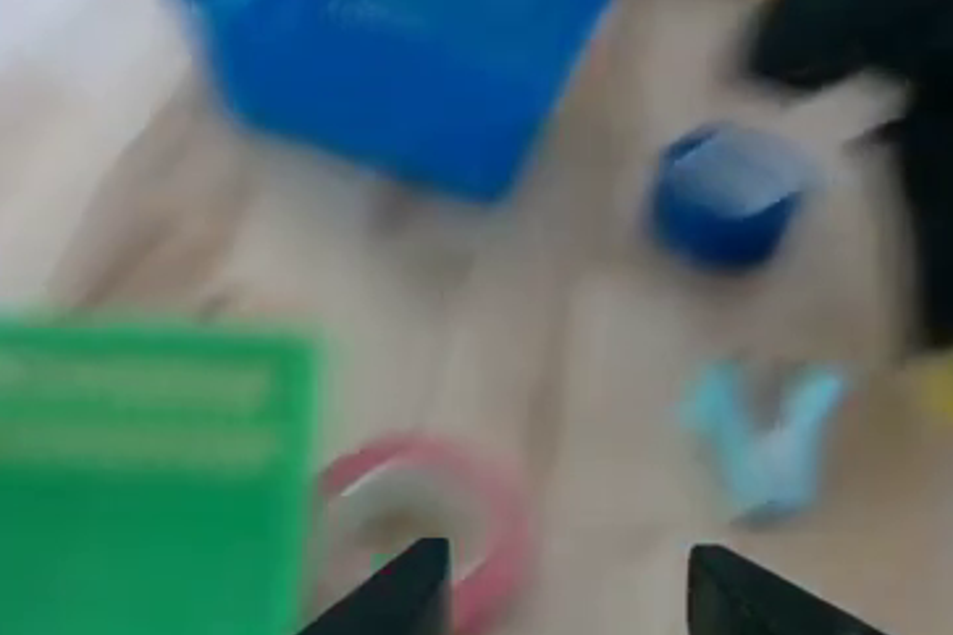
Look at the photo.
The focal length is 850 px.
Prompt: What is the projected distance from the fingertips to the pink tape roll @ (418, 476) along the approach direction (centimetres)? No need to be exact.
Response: 14

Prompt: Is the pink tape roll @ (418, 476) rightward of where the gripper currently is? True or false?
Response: False

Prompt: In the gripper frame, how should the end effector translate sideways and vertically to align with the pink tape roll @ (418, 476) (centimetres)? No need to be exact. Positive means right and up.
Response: -3, -4

